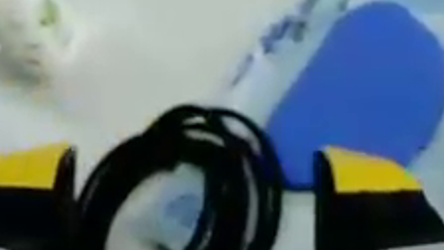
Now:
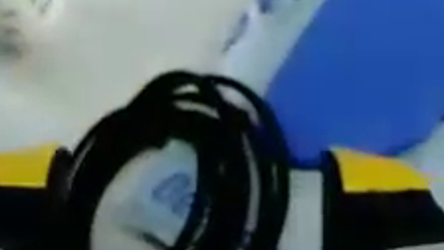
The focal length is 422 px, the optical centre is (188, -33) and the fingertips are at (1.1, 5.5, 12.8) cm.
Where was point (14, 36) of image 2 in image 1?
[35, 66]
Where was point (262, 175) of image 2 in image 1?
[259, 194]
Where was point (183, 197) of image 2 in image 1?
[191, 213]
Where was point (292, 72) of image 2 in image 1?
[291, 107]
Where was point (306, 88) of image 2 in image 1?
[302, 120]
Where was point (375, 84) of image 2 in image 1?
[363, 118]
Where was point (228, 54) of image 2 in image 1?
[234, 90]
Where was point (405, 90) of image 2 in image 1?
[389, 122]
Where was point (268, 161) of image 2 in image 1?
[265, 184]
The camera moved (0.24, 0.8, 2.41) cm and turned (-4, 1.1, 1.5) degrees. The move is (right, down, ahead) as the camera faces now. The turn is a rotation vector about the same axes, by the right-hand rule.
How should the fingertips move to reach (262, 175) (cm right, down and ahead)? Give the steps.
Match in image 1: (259, 194)
Lens distortion: too large to triangulate
Depth: about 13.3 cm
Right of the camera: about 2.6 cm
Down from the camera: about 7.3 cm
Offset = (right, down, depth) - fingertips = (2.6, 7.3, 13.3) - (1.1, 5.5, 12.8) = (1.5, 1.8, 0.5) cm
Is that point where the fingertips would close? maybe
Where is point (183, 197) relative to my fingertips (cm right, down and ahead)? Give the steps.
Match in image 1: (191, 213)
Lens distortion: too large to triangulate
Depth: about 13.7 cm
Right of the camera: about -0.2 cm
Down from the camera: about 8.4 cm
Offset = (right, down, depth) - fingertips = (-0.2, 8.4, 13.7) - (1.1, 5.5, 12.8) = (-1.3, 2.9, 0.9) cm
Is that point where the fingertips would close? no
